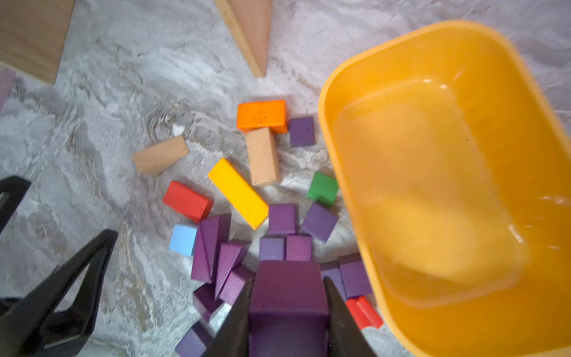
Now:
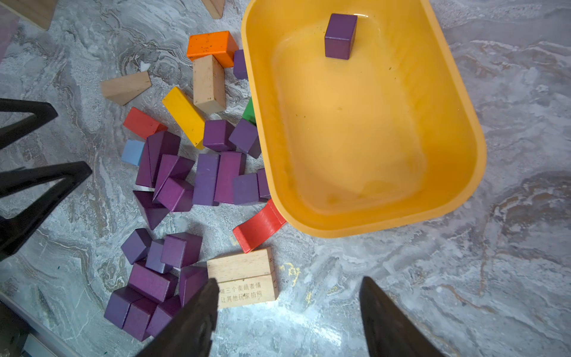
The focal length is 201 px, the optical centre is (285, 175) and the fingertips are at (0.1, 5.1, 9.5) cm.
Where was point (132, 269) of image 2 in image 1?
out of view
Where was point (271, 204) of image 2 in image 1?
[361, 304]
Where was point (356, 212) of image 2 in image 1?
[456, 305]
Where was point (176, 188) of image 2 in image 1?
[238, 281]
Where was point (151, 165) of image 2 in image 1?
[208, 256]
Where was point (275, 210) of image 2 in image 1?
[364, 310]
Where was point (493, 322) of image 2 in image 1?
out of view
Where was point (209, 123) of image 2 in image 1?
[275, 207]
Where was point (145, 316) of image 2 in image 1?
out of view
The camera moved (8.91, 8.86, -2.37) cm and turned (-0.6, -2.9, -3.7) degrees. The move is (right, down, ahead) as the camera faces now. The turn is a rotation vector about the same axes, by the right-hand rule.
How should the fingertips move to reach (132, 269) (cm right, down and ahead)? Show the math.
Same point in image 1: out of view, so can't triangulate
Depth by eye ≈ 25.4 cm
Right of the camera ≈ -19.4 cm
Down from the camera ≈ 11.2 cm
Offset = (right, down, depth) − fingertips = (-19.4, 11.2, 25.4) − (0.1, 5.1, 9.5) = (-19.5, 6.1, 15.9) cm
Is that point where the fingertips would close? no
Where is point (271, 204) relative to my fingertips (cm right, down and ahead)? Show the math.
Same point in image 1: (361, 304)
Lens distortion: small
Without the rotation = (361, 304) rotated by (0.6, 2.9, 3.7) degrees = (364, 309)
Parallax in y = 309 − 204 = 105 px
Pixels from centre = 309 − 175 = 134 px
Depth = (focal length × move down − pixels from centre × move ahead) / parallax = (201 × 8.86 − 134 × (-2.37)) / 105 = (1780.86 − (-317.58)) / 105 = 2098.44 / 105 = 20.0 cm
Right of the camera ≈ -1.4 cm
Down from the camera ≈ 2.7 cm
Offset = (right, down, depth) − fingertips = (-1.4, 2.7, 20.0) − (0.1, 5.1, 9.5) = (-1.5, -2.4, 10.5) cm
Is that point where the fingertips would close? no
